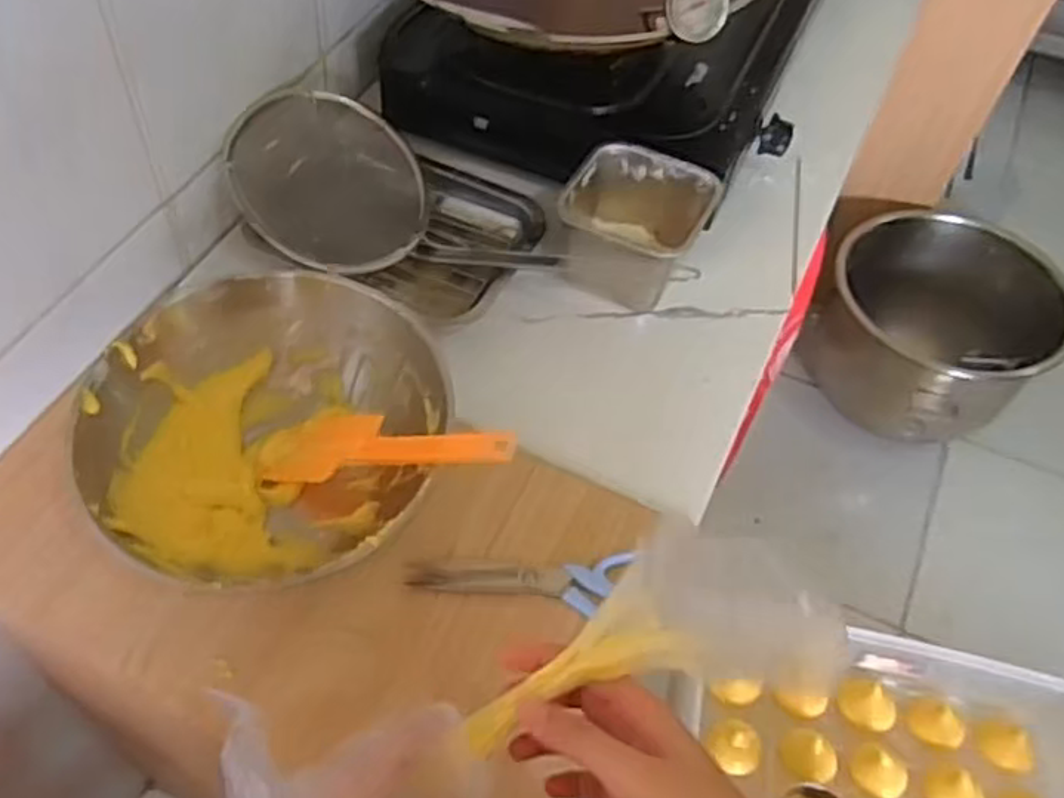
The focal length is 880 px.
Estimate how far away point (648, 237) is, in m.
0.74
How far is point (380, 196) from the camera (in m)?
0.76
